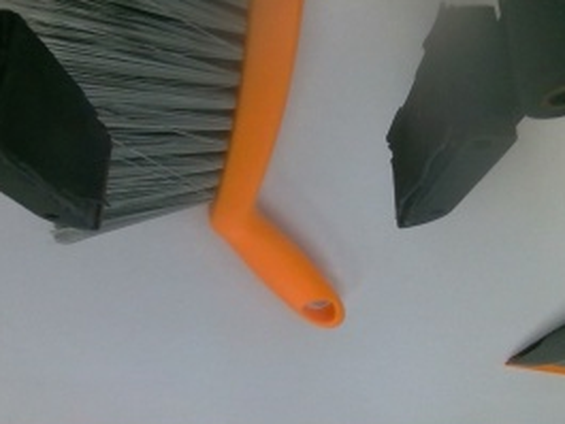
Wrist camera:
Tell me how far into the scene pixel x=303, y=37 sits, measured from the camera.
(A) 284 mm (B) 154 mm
B

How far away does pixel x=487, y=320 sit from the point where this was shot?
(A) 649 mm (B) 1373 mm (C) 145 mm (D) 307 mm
D

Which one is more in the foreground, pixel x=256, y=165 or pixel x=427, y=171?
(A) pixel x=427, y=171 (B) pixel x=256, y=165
A

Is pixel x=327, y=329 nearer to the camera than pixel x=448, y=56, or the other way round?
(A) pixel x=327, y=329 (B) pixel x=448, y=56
B

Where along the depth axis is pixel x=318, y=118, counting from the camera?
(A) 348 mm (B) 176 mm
B

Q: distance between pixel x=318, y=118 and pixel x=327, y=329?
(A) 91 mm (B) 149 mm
B

